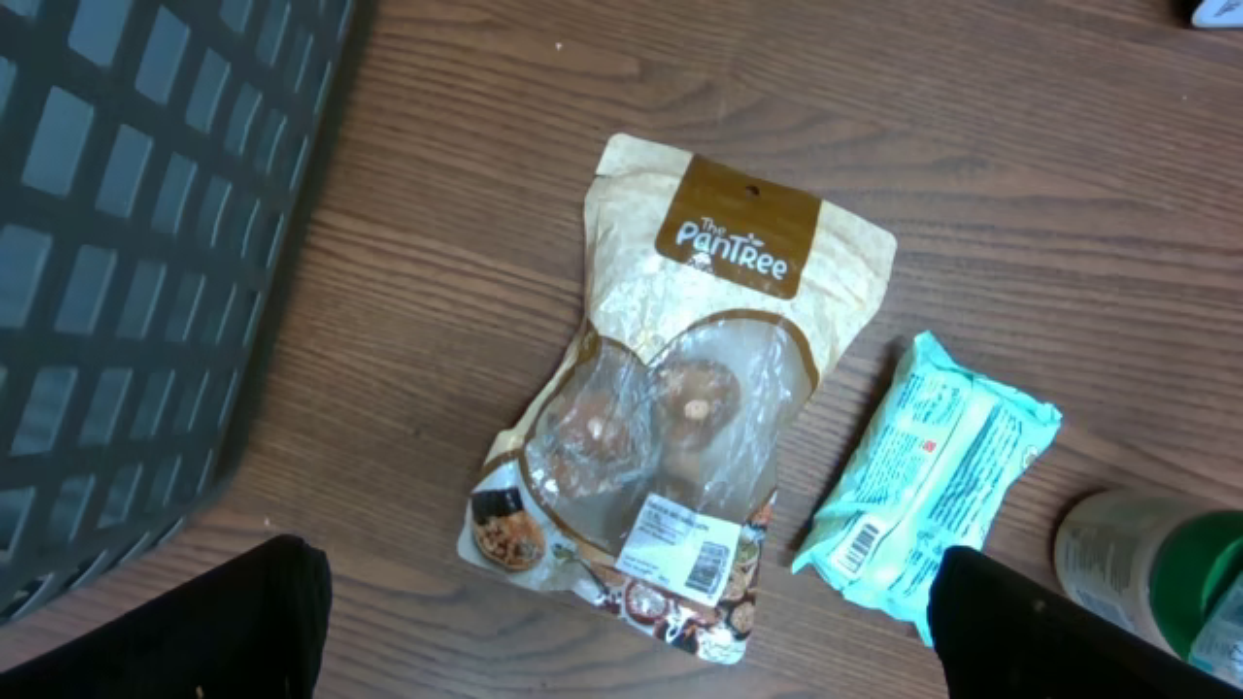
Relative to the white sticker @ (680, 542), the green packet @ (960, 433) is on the right in the image.
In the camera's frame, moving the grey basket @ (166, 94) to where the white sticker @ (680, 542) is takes 16cm to the right, 16cm down and 9cm forward.
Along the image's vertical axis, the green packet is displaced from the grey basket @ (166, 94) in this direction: down.
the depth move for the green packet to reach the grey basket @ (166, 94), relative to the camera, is closer
